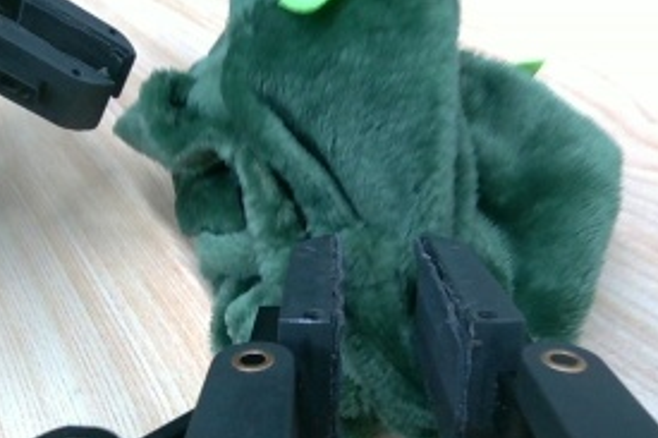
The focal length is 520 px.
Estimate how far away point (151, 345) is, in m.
0.182
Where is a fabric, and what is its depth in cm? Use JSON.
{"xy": [343, 130], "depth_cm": 12.3}
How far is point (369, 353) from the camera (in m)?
0.101
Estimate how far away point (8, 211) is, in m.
0.245
